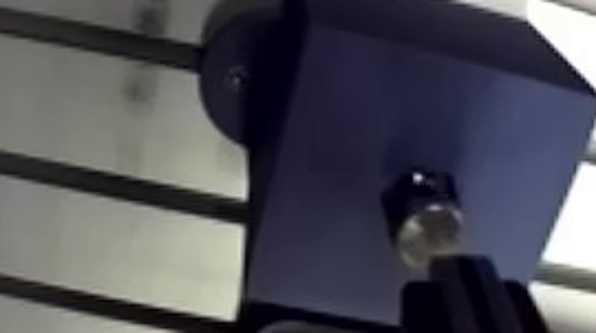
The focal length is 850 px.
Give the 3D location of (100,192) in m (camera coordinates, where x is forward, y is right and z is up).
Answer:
(0.283, -0.067, -0.009)

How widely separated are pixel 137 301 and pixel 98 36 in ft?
0.32

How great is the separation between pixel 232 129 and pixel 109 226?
6.0 cm

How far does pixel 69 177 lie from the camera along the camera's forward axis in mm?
285

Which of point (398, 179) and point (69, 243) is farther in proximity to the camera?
point (69, 243)

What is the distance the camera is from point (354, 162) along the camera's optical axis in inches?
7.99

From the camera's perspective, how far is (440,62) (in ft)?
0.63

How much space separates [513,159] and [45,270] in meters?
0.17

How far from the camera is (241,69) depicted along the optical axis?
25.6cm

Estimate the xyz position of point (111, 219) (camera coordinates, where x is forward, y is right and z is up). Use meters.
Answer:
(0.287, -0.064, -0.018)

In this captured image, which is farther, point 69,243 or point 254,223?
point 69,243

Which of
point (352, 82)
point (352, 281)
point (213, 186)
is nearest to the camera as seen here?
point (352, 82)

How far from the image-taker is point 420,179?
0.663 feet

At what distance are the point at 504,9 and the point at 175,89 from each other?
107 millimetres

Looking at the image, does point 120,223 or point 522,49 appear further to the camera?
point 120,223

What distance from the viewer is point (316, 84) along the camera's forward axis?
0.19 metres

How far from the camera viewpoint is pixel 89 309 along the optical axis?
30.5cm

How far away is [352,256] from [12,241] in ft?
0.45

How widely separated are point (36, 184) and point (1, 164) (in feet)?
0.05

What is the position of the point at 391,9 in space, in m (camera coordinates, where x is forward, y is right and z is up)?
(0.221, 0.025, 0.041)

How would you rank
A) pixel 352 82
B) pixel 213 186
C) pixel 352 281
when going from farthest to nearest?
pixel 213 186 > pixel 352 281 > pixel 352 82

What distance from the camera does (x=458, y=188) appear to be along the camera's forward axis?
0.21 meters

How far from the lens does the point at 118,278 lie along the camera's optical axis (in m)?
0.30
